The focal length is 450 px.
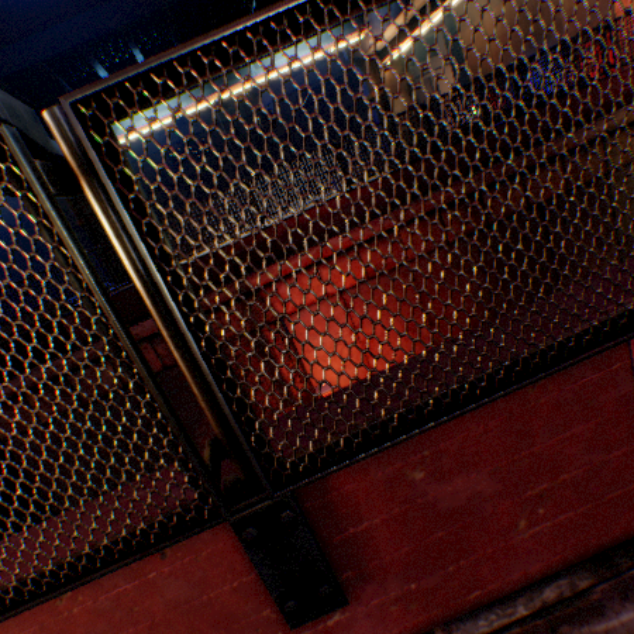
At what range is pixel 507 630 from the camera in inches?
68.6

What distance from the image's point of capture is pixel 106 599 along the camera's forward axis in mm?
1546

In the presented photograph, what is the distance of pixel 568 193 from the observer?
13.0 metres

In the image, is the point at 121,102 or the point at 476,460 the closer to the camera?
the point at 121,102

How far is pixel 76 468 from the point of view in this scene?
123 cm

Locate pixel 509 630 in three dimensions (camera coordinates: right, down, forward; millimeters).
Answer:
(760, 1250, 1742)

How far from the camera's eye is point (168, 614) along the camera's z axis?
1608 millimetres

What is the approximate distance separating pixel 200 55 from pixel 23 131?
21057 millimetres

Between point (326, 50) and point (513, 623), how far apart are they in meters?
30.7

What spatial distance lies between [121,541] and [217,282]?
10962 millimetres

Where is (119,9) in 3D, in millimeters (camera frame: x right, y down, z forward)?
(-7322, -11211, 17069)

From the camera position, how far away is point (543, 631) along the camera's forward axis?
170cm

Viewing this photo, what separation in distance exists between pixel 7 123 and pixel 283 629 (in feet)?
67.5

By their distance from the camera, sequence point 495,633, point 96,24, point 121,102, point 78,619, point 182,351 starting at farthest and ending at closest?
point 96,24 → point 495,633 → point 78,619 → point 182,351 → point 121,102

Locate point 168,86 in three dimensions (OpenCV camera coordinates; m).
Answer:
(-0.35, -0.54, 1.09)

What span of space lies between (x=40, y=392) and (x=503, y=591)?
1265 cm

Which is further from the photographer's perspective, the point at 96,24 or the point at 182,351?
the point at 96,24

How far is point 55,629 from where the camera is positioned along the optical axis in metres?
1.54

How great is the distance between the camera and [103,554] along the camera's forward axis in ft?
4.29

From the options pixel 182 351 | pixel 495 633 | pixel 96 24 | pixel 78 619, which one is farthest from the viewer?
pixel 96 24

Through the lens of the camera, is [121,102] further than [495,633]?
No

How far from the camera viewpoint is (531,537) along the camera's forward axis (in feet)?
6.02

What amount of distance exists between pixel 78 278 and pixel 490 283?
43.8ft
